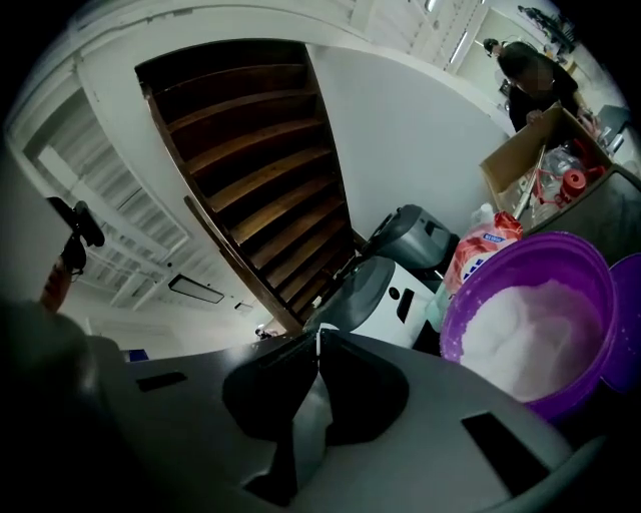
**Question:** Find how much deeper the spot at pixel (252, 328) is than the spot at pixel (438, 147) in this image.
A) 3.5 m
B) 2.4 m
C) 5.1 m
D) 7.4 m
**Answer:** A

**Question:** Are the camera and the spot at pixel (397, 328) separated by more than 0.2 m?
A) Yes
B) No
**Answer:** A

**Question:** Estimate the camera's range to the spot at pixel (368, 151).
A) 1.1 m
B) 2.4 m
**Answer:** A

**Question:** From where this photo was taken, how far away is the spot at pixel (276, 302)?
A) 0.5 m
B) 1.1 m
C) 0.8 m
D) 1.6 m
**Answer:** D

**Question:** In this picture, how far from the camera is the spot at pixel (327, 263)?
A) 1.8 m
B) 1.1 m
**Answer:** A

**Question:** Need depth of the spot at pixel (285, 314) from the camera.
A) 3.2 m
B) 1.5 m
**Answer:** B

